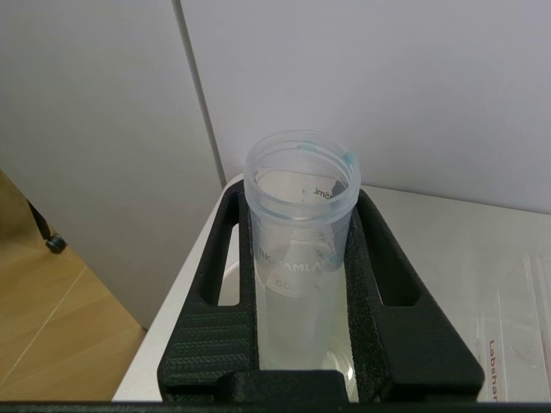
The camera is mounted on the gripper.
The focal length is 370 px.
closest to lens, point (x=103, y=145) or point (x=454, y=89):
point (x=454, y=89)
point (x=14, y=78) depth from viewpoint:
39.0 centimetres
point (x=105, y=295) distance to camera:
122.0 centimetres
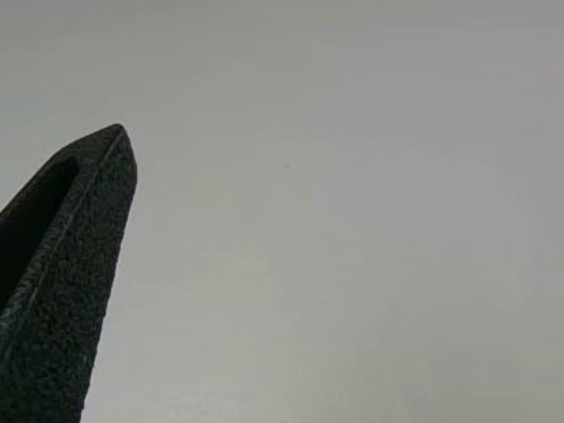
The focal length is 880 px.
the tabletop at (x=429, y=236) depth from viewpoint:
29.3 centimetres
point (x=198, y=300) distance to camera:
29.1 centimetres
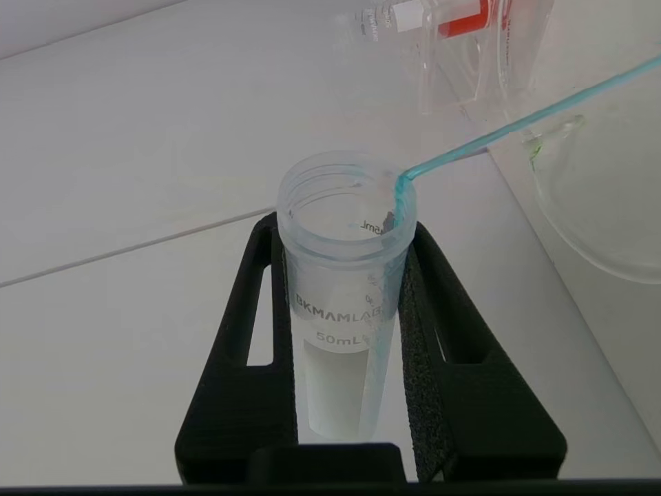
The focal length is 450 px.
point (x=122, y=184) depth from viewpoint:
45.3 centimetres
point (x=312, y=56) distance to camera:
49.8 centimetres
